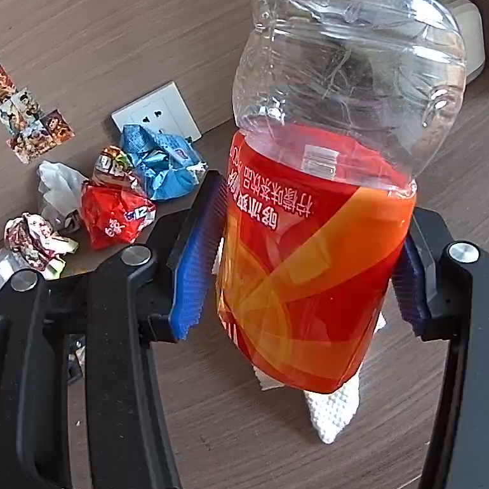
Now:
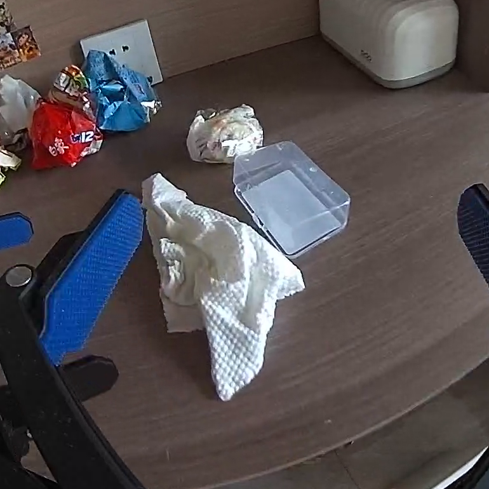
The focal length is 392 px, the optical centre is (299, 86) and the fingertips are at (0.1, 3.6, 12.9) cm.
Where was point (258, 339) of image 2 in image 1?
[350, 381]
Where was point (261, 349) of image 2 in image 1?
[356, 389]
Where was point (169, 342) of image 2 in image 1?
[266, 400]
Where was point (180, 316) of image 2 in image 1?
[272, 374]
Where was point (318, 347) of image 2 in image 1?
[409, 376]
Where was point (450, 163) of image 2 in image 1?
out of view
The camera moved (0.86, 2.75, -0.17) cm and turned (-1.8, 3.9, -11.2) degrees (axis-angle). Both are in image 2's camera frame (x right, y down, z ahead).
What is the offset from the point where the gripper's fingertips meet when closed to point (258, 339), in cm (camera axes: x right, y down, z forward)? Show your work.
Match in image 1: (350, 381)
Lens distortion: too large to triangulate
Depth ≈ 19.3 cm
Right of the camera ≈ -2.4 cm
Down from the camera ≈ 14.8 cm
From the fingertips = (right, down, depth) - fingertips = (-2.4, 14.8, 19.3) - (0.1, 3.6, 12.9) = (-2.5, 11.2, 6.4) cm
If I closed now, would that point be between the fingertips? no
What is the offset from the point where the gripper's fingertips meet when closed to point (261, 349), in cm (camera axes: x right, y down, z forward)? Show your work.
Match in image 1: (356, 389)
Lens distortion: too large to triangulate
Depth ≈ 19.1 cm
Right of the camera ≈ -2.2 cm
Down from the camera ≈ 15.4 cm
From the fingertips = (right, down, depth) - fingertips = (-2.2, 15.4, 19.1) - (0.1, 3.6, 12.9) = (-2.3, 11.8, 6.2) cm
If I closed now, would that point be between the fingertips? no
